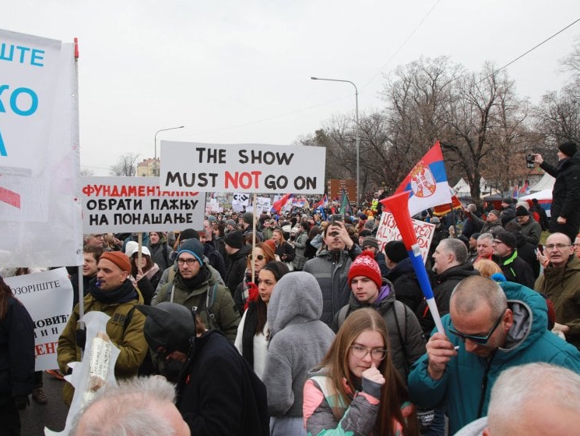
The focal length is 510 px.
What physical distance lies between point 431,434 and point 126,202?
16.0 feet

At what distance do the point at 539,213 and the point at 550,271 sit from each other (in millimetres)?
8803

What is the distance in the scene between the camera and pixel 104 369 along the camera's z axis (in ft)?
8.13

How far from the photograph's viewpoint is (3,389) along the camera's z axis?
13.1 feet

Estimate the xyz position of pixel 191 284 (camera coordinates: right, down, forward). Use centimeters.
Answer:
(-96, 64, 491)

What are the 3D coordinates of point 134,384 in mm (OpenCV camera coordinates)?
(-524, 559, 1694)

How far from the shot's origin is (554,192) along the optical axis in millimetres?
7621

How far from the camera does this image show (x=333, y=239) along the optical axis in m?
5.46

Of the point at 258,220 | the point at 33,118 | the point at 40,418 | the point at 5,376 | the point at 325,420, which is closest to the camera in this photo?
the point at 325,420

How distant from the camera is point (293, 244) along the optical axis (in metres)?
12.0

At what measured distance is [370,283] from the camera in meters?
3.88

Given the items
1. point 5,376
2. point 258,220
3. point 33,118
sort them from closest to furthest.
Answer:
1. point 33,118
2. point 5,376
3. point 258,220

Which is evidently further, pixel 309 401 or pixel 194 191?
pixel 194 191

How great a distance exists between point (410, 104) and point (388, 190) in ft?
52.4

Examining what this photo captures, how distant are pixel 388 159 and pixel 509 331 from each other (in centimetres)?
4382

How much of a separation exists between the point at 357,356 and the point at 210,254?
6.24m

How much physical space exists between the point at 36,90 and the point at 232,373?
226 centimetres

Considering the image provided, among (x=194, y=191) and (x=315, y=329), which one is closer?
(x=315, y=329)

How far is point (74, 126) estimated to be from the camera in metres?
3.53

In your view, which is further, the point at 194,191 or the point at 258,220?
the point at 258,220

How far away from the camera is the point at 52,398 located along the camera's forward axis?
643 centimetres

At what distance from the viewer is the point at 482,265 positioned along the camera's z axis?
532 centimetres

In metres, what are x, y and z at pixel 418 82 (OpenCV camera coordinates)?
(11.57, -12.25, 47.03)
